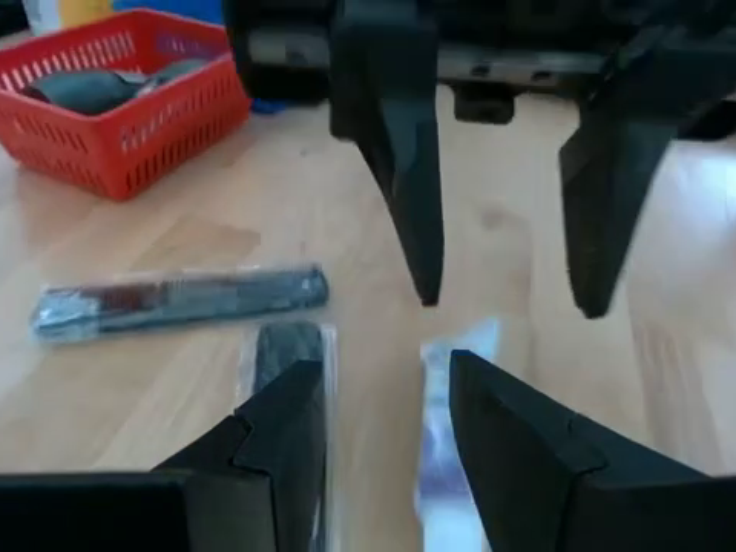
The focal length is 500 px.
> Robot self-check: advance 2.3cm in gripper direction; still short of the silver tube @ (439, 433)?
yes
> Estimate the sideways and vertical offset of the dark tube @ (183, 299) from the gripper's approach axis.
8.0cm left; 2.8cm down
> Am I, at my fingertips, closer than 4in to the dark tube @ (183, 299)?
no
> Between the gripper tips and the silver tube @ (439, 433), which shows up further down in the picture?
the silver tube @ (439, 433)
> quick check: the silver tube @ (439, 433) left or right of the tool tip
right
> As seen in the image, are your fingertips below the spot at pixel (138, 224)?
yes
